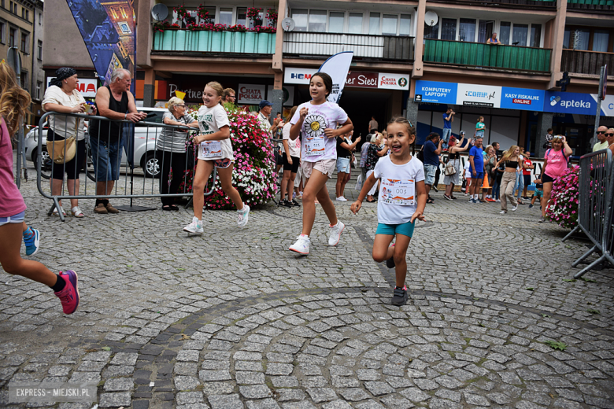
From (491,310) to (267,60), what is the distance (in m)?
21.9

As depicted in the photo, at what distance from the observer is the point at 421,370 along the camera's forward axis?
9.53 feet

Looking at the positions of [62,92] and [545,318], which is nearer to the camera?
[545,318]

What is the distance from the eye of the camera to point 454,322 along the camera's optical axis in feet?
12.4

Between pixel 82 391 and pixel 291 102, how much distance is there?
24.1 m

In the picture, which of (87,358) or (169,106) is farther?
(169,106)

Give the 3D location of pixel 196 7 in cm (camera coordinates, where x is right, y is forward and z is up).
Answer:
(-567, 2627, 1012)

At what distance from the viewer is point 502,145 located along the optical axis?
26938mm

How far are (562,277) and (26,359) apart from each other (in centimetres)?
509

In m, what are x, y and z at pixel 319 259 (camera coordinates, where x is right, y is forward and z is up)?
(0.14, 5.58, -0.60)

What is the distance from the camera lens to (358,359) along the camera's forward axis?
3.01 metres

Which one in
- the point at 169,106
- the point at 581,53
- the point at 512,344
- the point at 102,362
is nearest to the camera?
the point at 102,362

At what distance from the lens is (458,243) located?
7.34m

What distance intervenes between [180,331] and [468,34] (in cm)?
2629

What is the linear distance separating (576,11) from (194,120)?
75.1ft

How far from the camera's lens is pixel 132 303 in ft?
12.3

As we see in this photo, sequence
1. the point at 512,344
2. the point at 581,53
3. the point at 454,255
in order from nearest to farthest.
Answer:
1. the point at 512,344
2. the point at 454,255
3. the point at 581,53

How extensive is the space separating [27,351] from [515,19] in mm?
27624

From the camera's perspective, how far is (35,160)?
42.5 feet

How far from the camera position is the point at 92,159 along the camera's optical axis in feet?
25.1

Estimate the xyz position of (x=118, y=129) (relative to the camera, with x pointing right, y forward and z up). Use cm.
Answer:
(-281, 762, 112)

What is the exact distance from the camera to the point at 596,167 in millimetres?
6551

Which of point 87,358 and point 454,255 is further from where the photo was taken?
point 454,255
